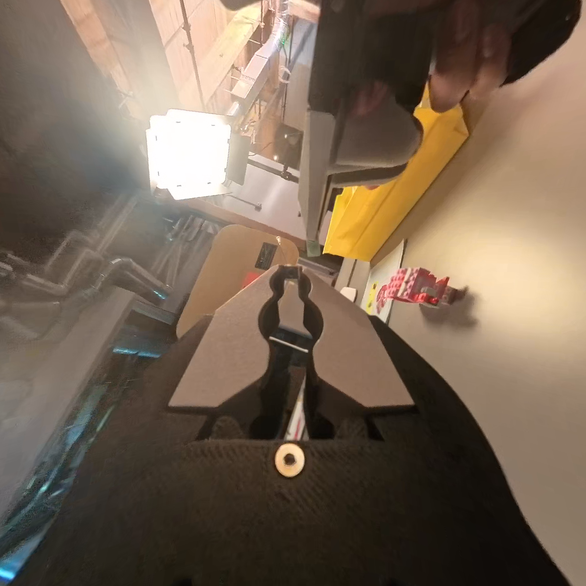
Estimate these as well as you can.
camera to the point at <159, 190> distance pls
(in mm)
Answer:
The point at <159, 190> sits about 2899 mm away.
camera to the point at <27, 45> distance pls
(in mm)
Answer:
The point at <27, 45> sits about 1676 mm away.
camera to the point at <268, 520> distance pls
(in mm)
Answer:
The point at <268, 520> sits about 42 mm away.
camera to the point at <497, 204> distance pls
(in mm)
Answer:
The point at <497, 204> sits about 218 mm away.
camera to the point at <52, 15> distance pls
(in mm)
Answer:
The point at <52, 15> sits about 1688 mm away.
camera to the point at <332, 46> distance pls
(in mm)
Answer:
The point at <332, 46> sits about 105 mm away.
